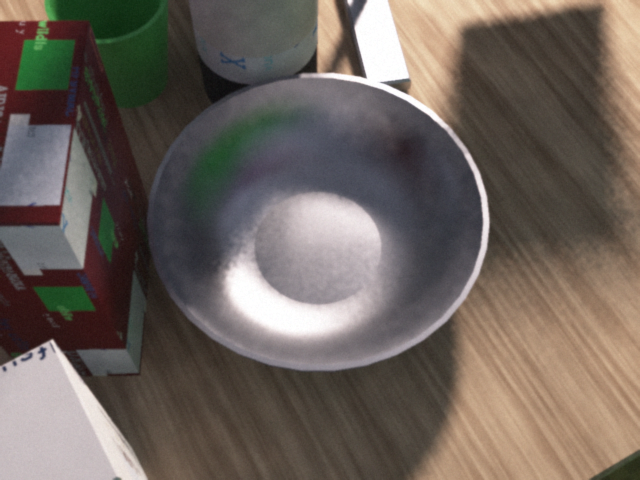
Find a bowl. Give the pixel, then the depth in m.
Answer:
(318, 222), 0.516 m

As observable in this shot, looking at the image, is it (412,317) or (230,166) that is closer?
(412,317)

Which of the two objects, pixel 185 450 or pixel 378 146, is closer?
pixel 185 450

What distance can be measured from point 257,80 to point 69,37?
168 millimetres

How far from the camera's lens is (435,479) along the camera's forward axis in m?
0.449

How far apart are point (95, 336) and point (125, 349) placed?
0.021m

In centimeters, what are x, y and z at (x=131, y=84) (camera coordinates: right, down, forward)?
(-11.7, -9.6, 53.2)

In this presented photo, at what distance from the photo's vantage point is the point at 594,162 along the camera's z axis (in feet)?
1.780

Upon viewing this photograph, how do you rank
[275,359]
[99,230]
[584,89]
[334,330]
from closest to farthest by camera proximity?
[99,230] < [275,359] < [334,330] < [584,89]

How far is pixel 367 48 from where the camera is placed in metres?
0.568

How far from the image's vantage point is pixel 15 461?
0.960 feet

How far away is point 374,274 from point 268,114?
0.117 meters

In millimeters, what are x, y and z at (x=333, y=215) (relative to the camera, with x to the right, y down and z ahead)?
(8, -15, 518)

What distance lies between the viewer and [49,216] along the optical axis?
0.322 metres

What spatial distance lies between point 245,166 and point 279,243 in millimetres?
53

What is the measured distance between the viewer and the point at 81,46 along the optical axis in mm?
360

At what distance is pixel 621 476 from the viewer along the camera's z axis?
4.145 feet

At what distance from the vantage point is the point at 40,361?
309mm

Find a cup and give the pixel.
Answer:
[128,54]
